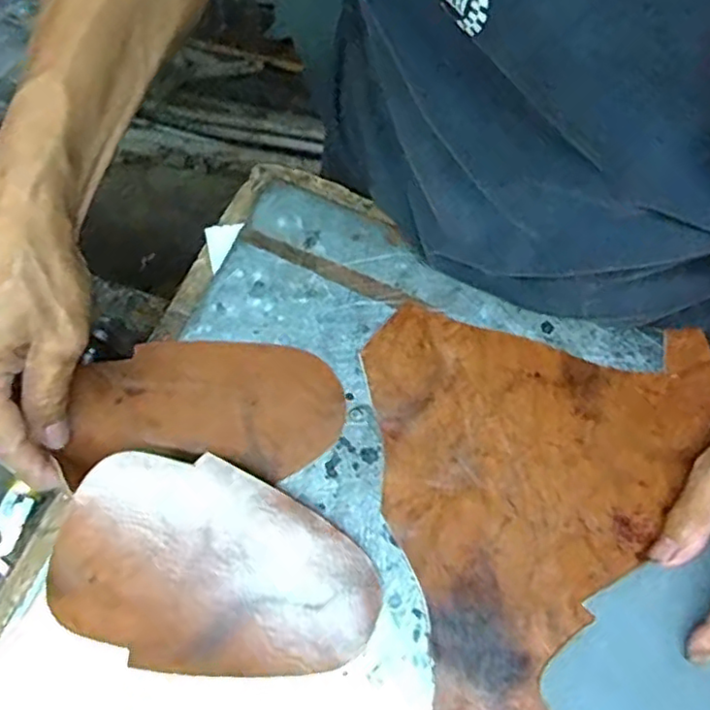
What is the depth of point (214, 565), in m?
0.318
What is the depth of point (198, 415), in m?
0.355
